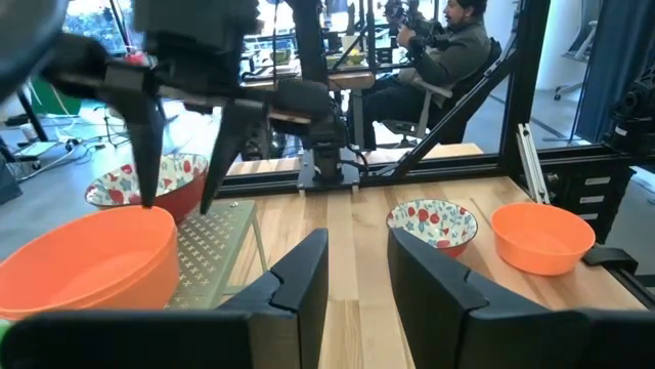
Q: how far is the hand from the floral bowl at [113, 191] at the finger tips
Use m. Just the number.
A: 0.359
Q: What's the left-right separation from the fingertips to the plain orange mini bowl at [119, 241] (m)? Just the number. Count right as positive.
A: -0.182
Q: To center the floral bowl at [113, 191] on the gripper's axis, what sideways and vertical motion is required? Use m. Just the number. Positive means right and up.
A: -0.252, -0.073
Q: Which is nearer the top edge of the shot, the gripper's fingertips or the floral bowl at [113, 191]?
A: the floral bowl at [113, 191]
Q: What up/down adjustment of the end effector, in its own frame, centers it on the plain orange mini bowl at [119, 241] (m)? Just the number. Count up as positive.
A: -0.077
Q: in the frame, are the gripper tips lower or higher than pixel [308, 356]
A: higher
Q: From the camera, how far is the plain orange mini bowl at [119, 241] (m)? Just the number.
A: 0.268
